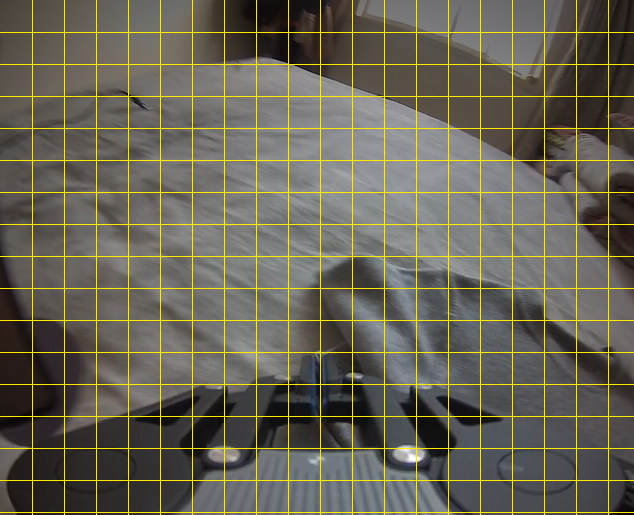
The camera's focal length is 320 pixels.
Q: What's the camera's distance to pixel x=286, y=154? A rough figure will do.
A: That's 42 centimeters.
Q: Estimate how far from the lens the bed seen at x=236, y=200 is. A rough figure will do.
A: Close to 30 centimeters.
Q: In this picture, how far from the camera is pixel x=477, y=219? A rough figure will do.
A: Roughly 43 centimeters from the viewpoint.
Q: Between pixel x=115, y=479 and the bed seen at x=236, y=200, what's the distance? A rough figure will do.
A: Around 27 centimeters, point to point.
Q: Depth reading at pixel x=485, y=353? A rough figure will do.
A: Pixel x=485, y=353 sits about 22 centimeters away.
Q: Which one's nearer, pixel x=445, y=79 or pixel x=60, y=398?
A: Pixel x=60, y=398 is closest.
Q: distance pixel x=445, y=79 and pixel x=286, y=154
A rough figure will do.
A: Straight line: 207 centimeters.
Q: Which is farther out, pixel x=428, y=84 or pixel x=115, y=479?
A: It would be pixel x=428, y=84.
